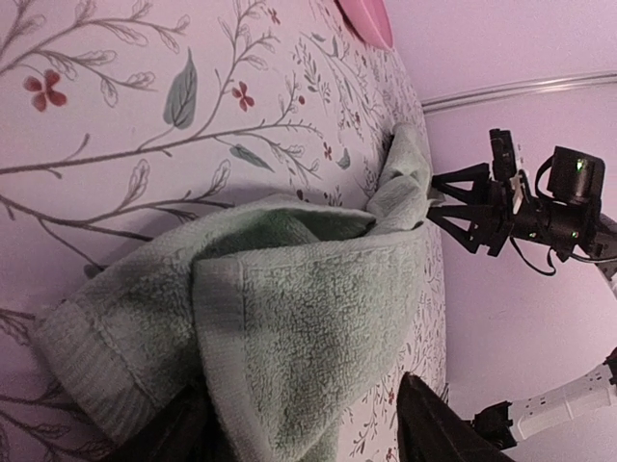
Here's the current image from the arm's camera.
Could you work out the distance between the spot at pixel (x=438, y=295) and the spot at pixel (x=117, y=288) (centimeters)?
60.8 centimeters
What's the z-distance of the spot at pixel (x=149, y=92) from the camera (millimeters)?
92 millimeters
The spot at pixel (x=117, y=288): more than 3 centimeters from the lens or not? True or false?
true
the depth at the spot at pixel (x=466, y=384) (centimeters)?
67.5 centimeters
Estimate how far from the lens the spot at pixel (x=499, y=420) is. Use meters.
0.431 meters
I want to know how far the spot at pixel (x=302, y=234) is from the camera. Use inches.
5.3 inches
